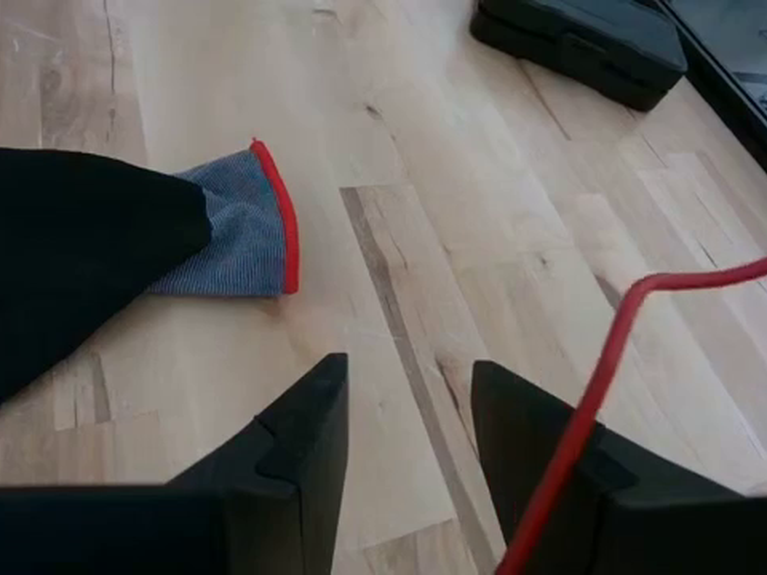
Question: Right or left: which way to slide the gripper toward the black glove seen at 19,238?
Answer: left

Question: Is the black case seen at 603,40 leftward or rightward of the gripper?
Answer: right

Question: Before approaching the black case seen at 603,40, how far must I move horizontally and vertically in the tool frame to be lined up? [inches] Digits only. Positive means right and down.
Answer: 6.2, -3.7

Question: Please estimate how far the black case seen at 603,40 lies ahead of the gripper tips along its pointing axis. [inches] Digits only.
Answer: 12.1

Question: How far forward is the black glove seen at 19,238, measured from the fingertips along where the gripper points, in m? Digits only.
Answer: 0.095

